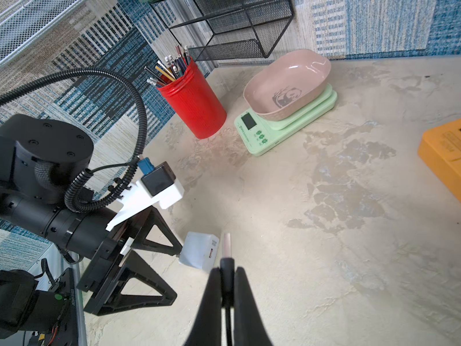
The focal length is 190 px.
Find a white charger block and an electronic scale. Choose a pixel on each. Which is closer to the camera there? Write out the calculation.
White charger block: at (199, 251), depth ≈ 31.4 cm
Electronic scale: at (274, 131), depth ≈ 37.4 cm
Comparison: 31.4 < 37.4
Closer: white charger block
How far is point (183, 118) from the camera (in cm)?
48.5
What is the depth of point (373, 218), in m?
0.24
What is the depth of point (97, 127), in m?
0.63
